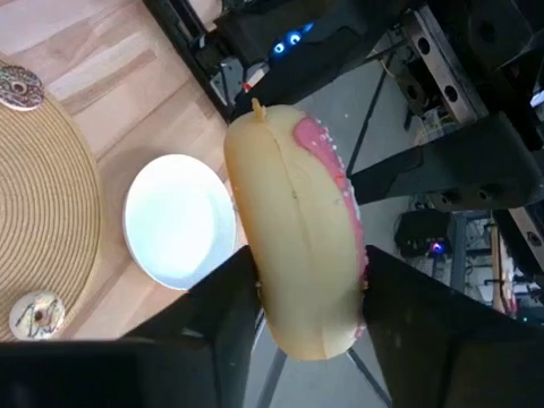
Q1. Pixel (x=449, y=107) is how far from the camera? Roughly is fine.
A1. The depth is 14 centimeters.

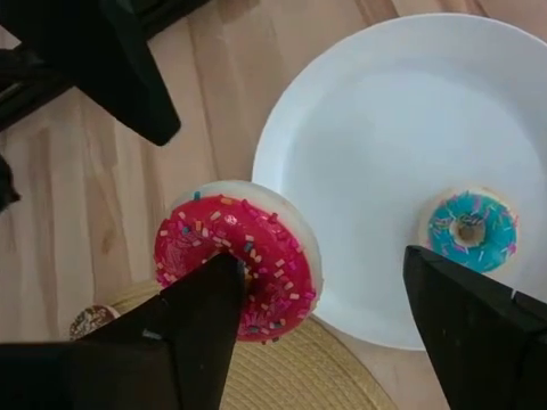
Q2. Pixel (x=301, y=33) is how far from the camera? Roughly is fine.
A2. The depth is 28 centimeters.

